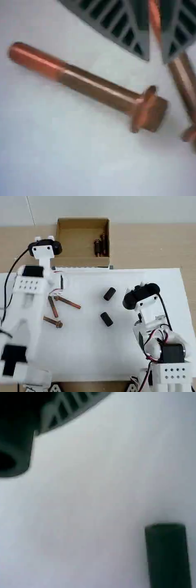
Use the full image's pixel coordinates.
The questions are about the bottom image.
the point at (128, 503) depth from viewpoint:
22.2 centimetres
the point at (91, 579) depth from viewpoint:
20.3 centimetres
the point at (112, 480) depth from viewpoint:
22.0 centimetres
